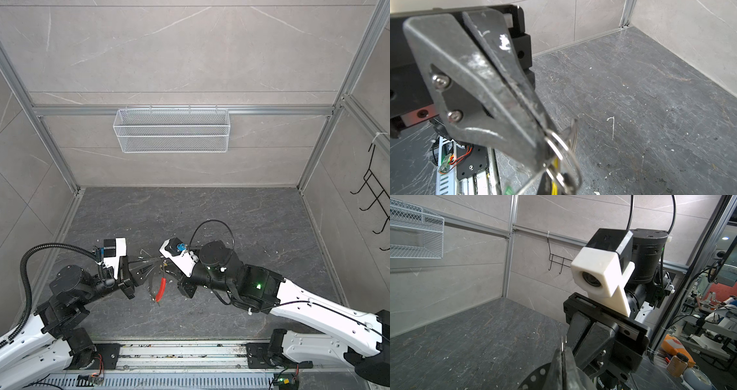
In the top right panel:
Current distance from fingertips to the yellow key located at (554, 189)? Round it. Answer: 2 cm
